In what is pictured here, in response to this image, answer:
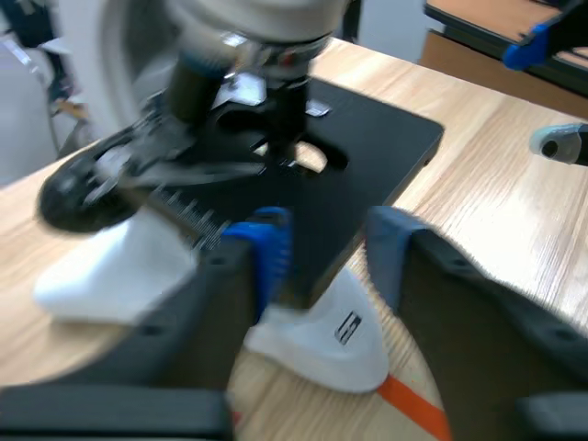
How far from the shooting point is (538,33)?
26.6 centimetres

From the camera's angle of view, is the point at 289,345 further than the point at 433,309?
Yes

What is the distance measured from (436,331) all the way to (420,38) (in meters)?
1.810

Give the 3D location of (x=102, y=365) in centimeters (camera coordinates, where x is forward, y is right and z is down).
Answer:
(6.8, -3.7, 2.6)

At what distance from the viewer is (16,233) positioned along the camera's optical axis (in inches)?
15.18

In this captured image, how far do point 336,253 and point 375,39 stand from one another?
6.287ft

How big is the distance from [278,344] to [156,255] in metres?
0.120

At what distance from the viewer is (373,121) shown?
20.1 cm

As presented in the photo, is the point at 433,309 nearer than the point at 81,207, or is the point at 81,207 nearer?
the point at 433,309

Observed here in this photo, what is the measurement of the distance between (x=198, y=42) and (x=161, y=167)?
0.062 meters

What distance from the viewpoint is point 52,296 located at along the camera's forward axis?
0.945 feet

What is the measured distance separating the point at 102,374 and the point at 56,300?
0.902 ft

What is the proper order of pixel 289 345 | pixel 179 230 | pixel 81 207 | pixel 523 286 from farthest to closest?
pixel 523 286, pixel 289 345, pixel 81 207, pixel 179 230

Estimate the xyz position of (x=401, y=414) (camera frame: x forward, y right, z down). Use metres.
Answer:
(0.273, 0.079, 0.143)

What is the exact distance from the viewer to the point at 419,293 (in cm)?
11.5

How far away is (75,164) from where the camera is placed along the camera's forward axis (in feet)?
0.739

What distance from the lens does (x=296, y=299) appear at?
0.134m

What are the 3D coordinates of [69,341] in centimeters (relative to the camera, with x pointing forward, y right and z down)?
(30.6, -19.5, 9.8)

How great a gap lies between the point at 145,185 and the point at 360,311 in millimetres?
176

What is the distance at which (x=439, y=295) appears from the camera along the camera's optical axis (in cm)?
10.4

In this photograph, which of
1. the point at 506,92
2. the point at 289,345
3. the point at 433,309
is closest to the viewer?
the point at 433,309

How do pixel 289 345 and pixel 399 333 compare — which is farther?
pixel 399 333

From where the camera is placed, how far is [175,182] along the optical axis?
0.546 ft
